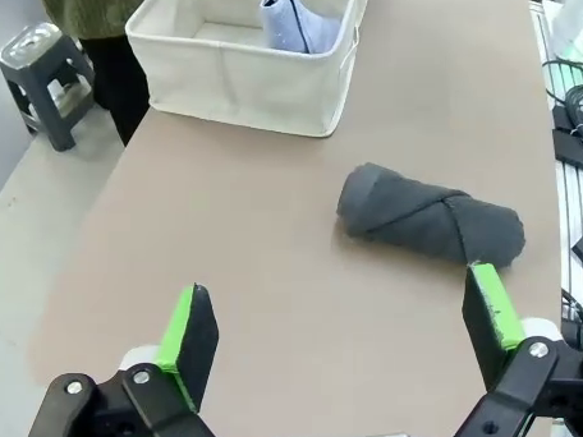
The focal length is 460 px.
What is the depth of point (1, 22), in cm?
238.5
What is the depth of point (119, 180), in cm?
59.1
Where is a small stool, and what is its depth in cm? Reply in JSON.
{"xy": [42, 73], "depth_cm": 154.3}
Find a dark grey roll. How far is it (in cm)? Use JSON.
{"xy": [432, 216], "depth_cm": 46.6}
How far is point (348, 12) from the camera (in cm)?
56.8
